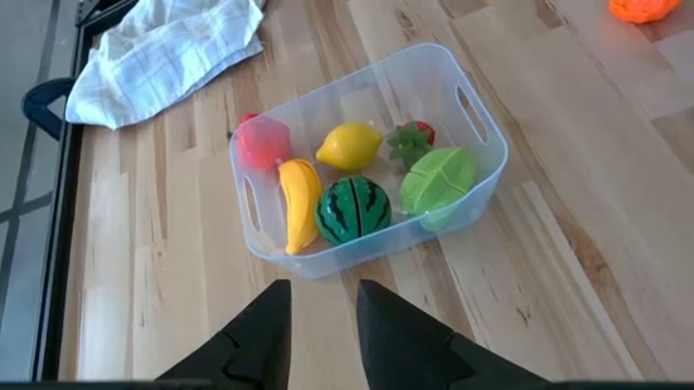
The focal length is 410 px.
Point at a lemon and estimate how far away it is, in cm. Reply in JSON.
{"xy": [349, 146], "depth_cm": 35.7}
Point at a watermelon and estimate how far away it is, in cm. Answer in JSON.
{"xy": [353, 209], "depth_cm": 32.6}
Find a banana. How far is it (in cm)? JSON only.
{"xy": [297, 201], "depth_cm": 35.2}
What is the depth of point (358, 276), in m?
0.354
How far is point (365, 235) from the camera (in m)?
0.324
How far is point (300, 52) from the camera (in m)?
0.501
